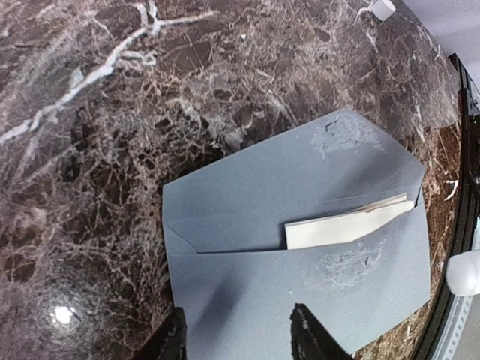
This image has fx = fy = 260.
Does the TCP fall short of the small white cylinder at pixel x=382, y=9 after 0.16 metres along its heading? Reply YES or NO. YES.
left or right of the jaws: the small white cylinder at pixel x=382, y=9 Right.
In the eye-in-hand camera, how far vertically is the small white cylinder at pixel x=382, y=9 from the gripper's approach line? 0.183 metres up.
